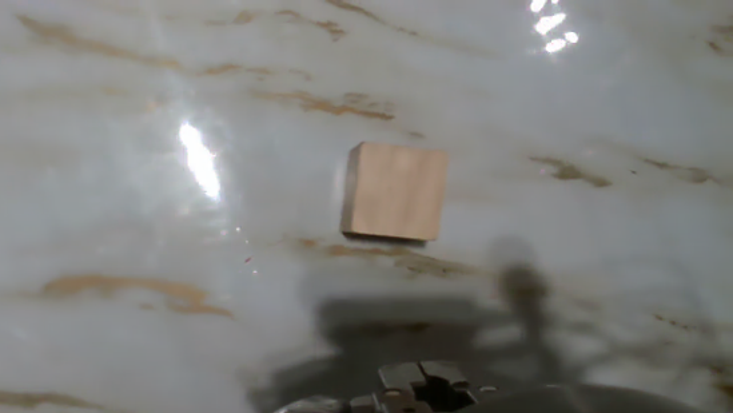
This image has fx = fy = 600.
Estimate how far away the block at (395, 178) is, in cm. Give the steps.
Real size ≈ 4.9 cm
Edge pixels: (389, 235), (399, 146)
Size in the image = √((399 − 389)² + (235 − 146)²) = 90 px
Distance = focal length × real size / size in the image = 600 × 4.9 / 90 = 32.7 cm
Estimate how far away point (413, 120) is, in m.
0.381
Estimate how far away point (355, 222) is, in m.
0.329
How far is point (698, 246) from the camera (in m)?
0.405
